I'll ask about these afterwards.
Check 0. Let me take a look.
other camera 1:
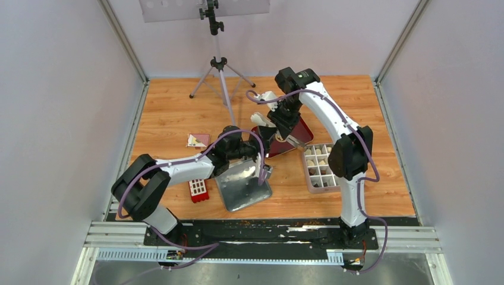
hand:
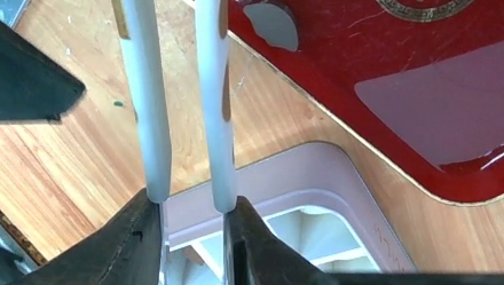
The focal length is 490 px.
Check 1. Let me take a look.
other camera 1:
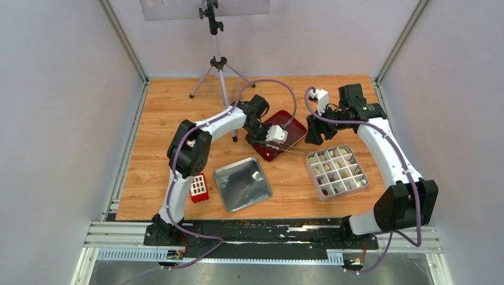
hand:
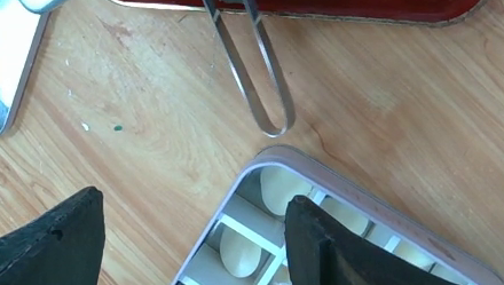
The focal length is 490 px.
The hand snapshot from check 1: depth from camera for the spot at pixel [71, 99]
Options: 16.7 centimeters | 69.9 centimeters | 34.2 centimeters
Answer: 34.2 centimeters
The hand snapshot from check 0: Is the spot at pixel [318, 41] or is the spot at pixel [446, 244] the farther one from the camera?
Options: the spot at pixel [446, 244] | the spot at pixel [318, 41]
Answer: the spot at pixel [446, 244]
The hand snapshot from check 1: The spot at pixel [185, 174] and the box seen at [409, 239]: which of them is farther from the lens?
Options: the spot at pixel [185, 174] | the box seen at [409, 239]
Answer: the spot at pixel [185, 174]
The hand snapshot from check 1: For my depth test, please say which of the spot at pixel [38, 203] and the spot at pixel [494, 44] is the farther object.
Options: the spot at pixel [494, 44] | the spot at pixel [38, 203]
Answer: the spot at pixel [38, 203]
